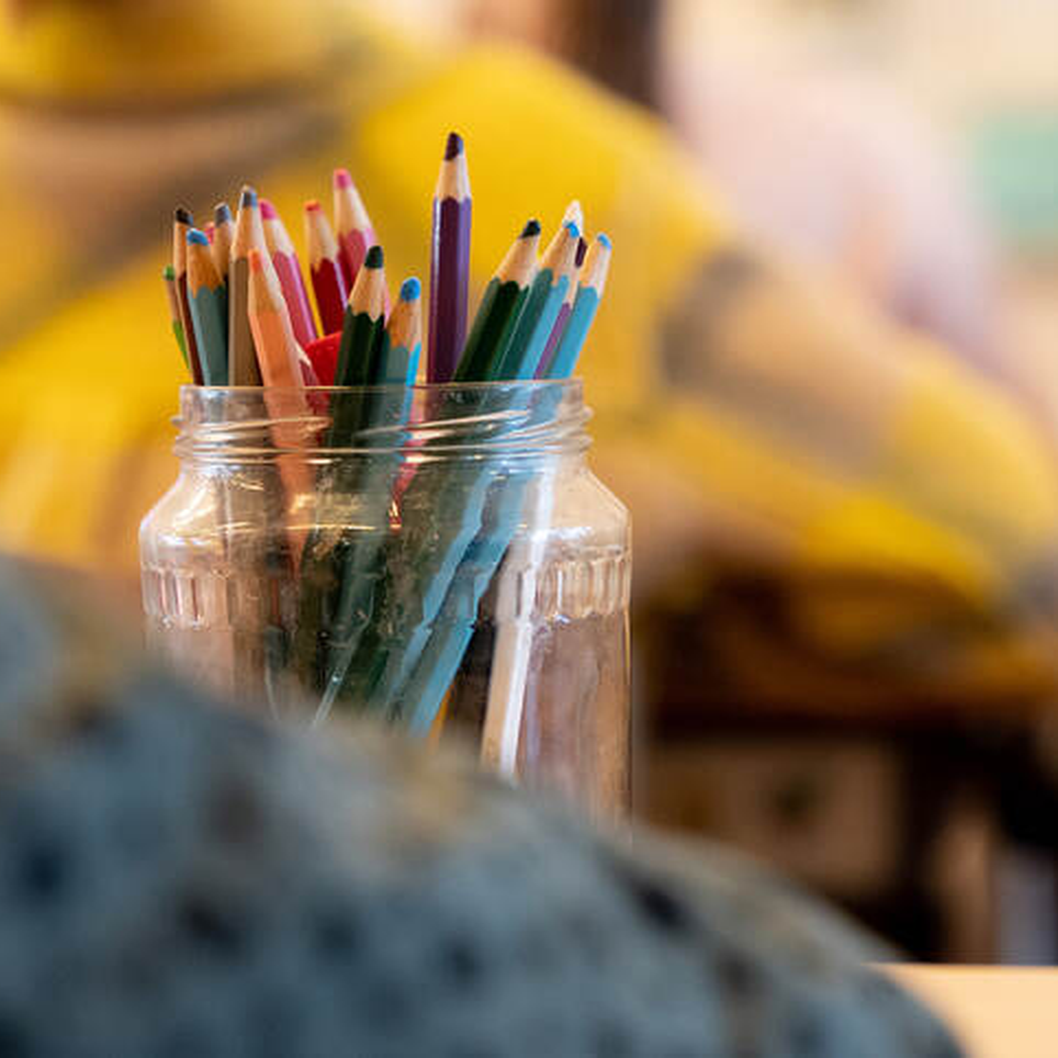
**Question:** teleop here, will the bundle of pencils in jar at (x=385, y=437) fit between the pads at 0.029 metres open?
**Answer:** no

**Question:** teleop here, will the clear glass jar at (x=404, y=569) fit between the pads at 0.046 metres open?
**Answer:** no

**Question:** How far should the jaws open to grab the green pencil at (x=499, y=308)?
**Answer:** Around 0.006 metres across.

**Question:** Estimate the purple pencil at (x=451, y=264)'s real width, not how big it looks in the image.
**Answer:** Close to 0.007 metres.

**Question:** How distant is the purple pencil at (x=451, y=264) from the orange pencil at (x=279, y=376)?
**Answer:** Looks like 0.041 metres.

